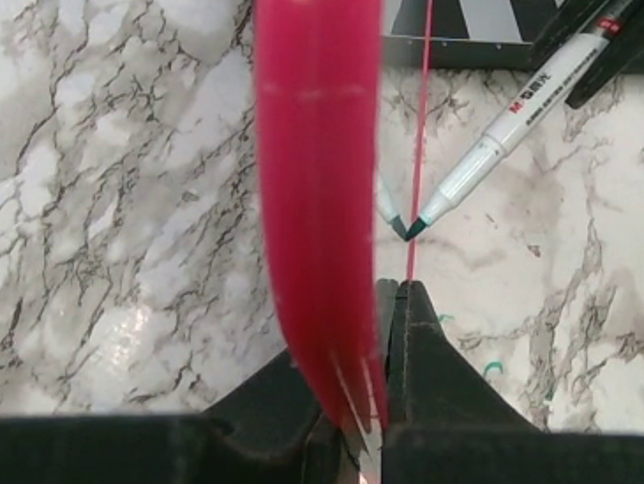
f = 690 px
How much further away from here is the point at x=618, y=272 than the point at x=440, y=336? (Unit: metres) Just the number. 0.271
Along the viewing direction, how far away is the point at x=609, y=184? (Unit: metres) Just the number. 0.402
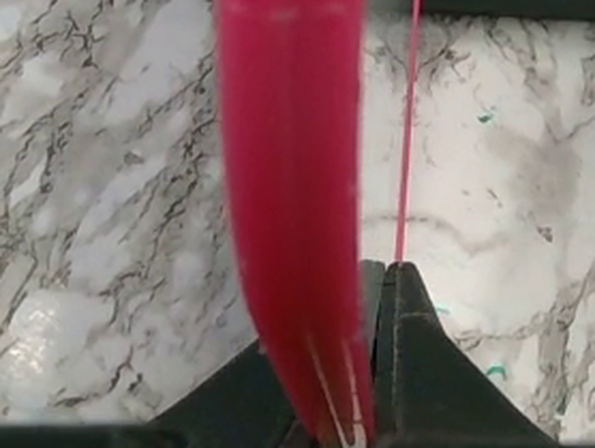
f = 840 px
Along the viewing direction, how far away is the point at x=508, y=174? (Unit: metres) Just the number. 0.380
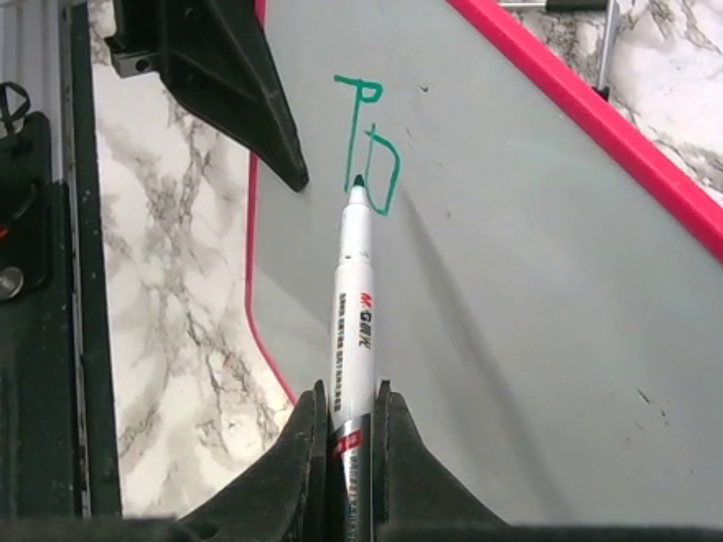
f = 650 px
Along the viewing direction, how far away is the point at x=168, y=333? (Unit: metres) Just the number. 0.489
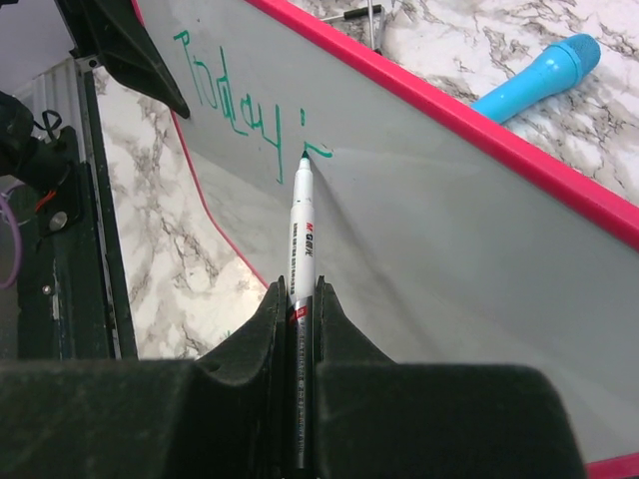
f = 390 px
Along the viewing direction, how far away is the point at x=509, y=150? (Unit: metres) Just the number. 0.101
